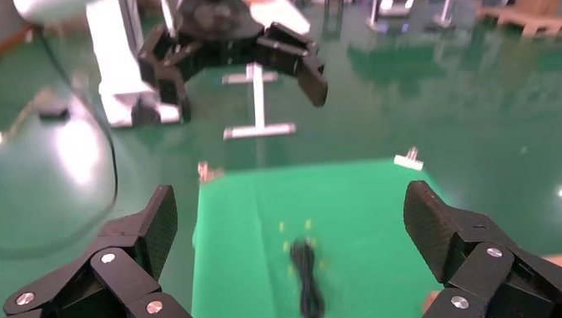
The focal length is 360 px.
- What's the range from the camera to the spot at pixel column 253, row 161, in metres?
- 1.146 metres or so.
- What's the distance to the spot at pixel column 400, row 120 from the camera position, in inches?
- Close to 55.0 inches.
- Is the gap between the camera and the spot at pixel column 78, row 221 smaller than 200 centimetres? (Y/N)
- Y
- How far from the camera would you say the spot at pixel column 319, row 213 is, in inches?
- The camera is 30.0 inches from the spot at pixel column 319, row 213.
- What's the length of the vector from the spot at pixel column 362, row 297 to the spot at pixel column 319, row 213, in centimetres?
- That's roughly 21.2 centimetres.
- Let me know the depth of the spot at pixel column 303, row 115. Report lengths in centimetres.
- It's about 142.0 centimetres away.
